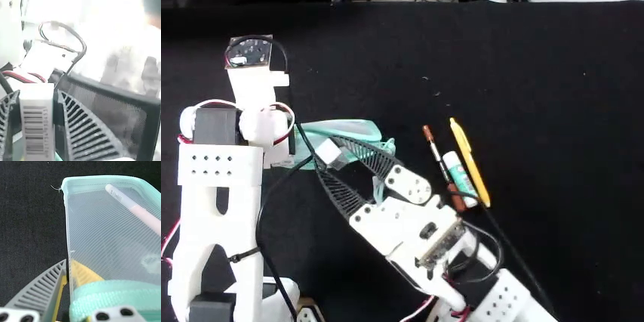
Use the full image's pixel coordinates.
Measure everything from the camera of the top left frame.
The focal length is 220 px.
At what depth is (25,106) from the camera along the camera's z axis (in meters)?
0.124

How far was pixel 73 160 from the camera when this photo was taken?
0.085m

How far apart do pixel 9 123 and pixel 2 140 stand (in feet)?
0.055

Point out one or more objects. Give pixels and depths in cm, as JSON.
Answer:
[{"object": "eraser", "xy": [36, 140], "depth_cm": 13.3}]

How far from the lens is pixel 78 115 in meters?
0.115

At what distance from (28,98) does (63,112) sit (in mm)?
21

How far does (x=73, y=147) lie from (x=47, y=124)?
0.041 meters

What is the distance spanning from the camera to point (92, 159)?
8.7 centimetres

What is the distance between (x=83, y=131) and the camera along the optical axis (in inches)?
4.06

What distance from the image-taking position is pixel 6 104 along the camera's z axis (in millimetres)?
120

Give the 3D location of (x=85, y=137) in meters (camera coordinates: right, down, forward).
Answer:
(0.002, 0.025, 0.098)

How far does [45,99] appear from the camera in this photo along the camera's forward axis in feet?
0.410

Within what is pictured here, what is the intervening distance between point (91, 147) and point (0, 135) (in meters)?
0.040

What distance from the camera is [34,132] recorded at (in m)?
0.131

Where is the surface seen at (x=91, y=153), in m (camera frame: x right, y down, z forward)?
(0.004, 0.029, 0.090)
